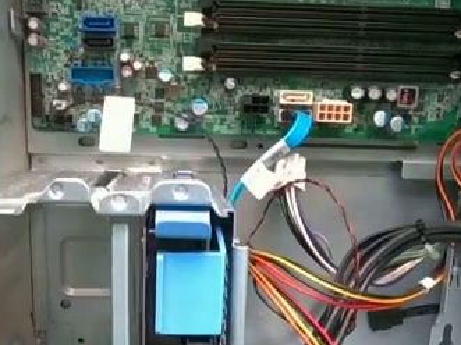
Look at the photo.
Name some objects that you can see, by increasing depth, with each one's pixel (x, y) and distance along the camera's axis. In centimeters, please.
1. blue flat cable: [301, 127], 25.1 cm
2. yellow and red wire: [329, 292], 25.3 cm

